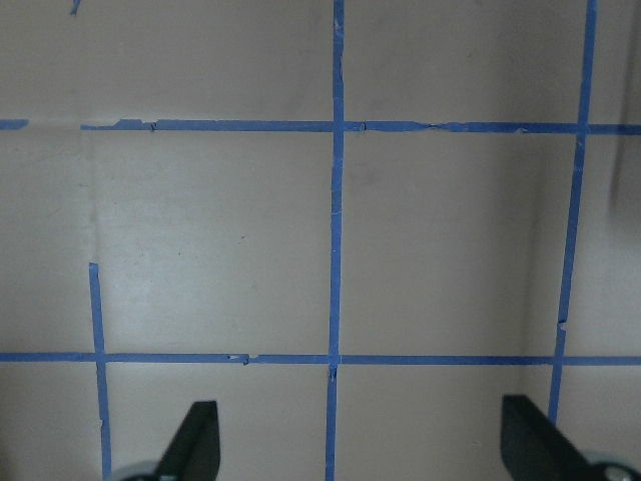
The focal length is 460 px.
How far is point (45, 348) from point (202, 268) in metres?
0.191

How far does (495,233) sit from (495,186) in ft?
0.157

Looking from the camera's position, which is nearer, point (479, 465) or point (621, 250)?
point (621, 250)

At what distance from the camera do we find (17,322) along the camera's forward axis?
48.2 centimetres

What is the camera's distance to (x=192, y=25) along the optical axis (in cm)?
43.5

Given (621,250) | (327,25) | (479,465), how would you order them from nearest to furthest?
(327,25), (621,250), (479,465)

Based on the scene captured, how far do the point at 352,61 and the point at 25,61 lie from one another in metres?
0.311

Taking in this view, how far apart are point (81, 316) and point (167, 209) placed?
0.147 m

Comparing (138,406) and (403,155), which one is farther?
(138,406)

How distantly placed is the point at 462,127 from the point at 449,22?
0.098m

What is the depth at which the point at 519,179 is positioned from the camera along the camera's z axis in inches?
18.15

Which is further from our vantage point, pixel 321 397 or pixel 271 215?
pixel 321 397

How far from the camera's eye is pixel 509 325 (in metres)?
0.487

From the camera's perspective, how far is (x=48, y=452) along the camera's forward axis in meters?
0.508

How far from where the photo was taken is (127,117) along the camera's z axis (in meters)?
0.448

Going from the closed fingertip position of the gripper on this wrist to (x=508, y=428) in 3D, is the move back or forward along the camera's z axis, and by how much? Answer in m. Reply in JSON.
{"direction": "back", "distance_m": 0.019}

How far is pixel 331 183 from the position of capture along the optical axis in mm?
461

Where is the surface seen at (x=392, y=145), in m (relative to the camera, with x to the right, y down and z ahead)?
(0.065, -0.090, 0.455)

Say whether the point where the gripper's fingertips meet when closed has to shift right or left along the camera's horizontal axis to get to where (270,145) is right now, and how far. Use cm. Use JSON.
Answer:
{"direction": "left", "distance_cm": 6.5}

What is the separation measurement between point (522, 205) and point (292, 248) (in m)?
0.235

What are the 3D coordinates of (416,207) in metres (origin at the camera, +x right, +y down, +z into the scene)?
(0.090, -0.030, 0.465)

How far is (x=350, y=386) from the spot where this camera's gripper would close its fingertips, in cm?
35.2

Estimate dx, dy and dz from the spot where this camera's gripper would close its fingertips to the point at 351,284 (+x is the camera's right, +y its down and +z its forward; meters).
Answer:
(0.015, -0.012, 0.318)

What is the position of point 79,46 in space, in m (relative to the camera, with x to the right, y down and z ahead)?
(-0.234, -0.181, 0.437)

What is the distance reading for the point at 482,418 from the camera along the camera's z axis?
19.86 inches

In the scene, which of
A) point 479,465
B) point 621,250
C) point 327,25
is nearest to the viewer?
point 327,25

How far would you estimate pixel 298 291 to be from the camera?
0.479 metres
